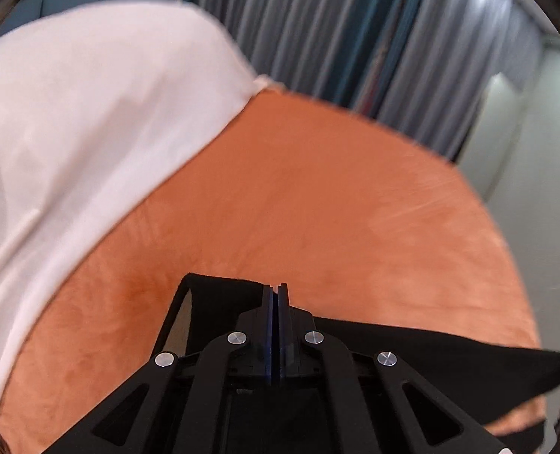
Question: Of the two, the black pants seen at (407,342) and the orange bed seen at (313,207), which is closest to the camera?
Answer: the black pants

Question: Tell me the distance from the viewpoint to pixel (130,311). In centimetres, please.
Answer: about 18.6 cm

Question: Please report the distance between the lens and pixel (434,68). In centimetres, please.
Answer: about 109.2 cm

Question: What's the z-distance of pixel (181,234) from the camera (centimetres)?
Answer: about 27.3 cm

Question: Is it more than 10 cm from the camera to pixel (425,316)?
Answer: yep

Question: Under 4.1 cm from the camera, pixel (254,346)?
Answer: nope

